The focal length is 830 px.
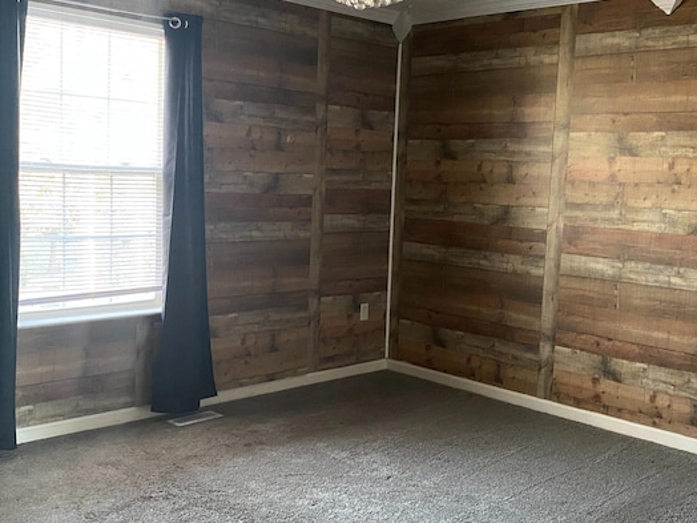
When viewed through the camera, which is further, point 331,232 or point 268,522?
point 331,232

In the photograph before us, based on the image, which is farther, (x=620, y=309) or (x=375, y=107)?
(x=375, y=107)

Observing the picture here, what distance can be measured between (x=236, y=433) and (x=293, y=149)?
5.61 ft

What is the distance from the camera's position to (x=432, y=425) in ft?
14.8

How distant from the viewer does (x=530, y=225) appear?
16.0 ft

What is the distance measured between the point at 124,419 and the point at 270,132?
180 cm

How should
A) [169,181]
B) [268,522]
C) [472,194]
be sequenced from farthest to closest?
[472,194]
[169,181]
[268,522]

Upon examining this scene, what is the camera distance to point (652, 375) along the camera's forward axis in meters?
4.42

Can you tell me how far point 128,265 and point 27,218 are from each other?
604 millimetres

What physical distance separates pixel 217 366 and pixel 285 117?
4.93ft

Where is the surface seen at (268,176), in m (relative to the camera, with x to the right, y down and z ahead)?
(-0.47, -0.50, 4.83)

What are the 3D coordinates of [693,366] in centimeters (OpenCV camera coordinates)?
(177, 54, 425)

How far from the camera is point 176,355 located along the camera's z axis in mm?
4418

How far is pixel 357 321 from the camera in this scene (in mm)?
5493

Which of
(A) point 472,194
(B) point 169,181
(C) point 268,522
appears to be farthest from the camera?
(A) point 472,194

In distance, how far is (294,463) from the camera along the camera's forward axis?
3.87 m

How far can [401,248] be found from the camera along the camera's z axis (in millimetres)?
5599

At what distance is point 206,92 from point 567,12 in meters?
2.07

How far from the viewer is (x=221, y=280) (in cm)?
470

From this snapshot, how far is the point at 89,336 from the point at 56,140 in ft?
3.25

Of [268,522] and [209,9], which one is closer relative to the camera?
[268,522]

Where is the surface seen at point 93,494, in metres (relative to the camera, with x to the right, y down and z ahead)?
(-1.05, 0.96, 3.43)

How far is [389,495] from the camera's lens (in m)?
3.55
